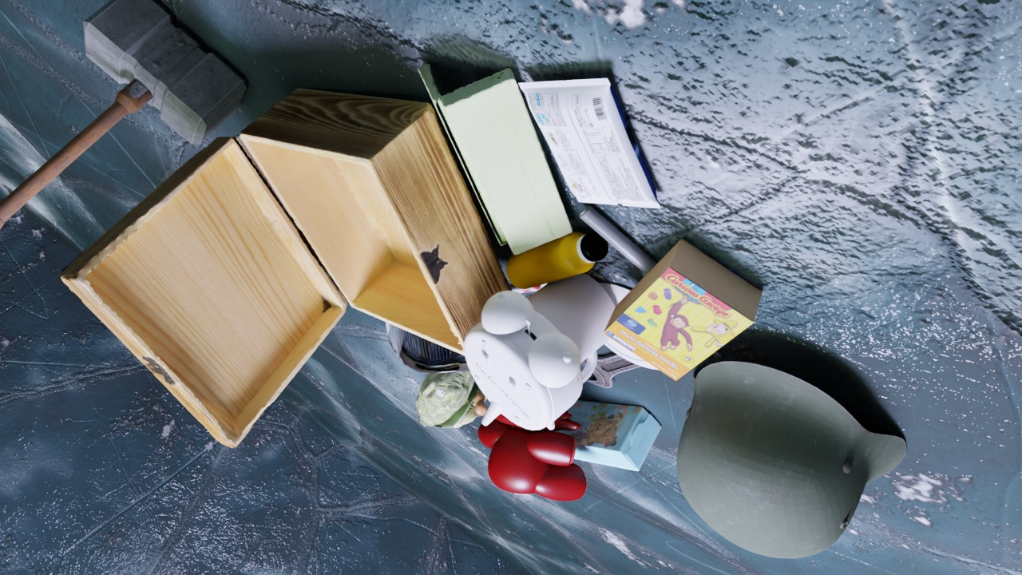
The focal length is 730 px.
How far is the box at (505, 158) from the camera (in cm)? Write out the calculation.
Endpoints: (428, 65), (515, 254)
Actual size ≈ 19.6 cm
Size in pixels = √((515 − 428)² + (254 − 65)²) = 208 px
Distance from the camera = focal length × actual size ÷ size in pixels = 730 × 19.6 ÷ 208 = 68.8 cm
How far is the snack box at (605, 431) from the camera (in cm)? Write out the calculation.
Endpoints: (569, 412), (660, 430)
Actual size ≈ 13.4 cm
Size in pixels = √((660 − 569)² + (430 − 412)²) = 93 px
Distance from the camera = focal length × actual size ÷ size in pixels = 730 × 13.4 ÷ 93 = 105.2 cm
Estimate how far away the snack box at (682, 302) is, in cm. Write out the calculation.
Endpoints: (718, 262), (649, 364)
Actual size ≈ 11.6 cm
Size in pixels = √((718 − 649)² + (364 − 262)²) = 123 px
Distance from the camera = focal length × actual size ÷ size in pixels = 730 × 11.6 ÷ 123 = 68.8 cm
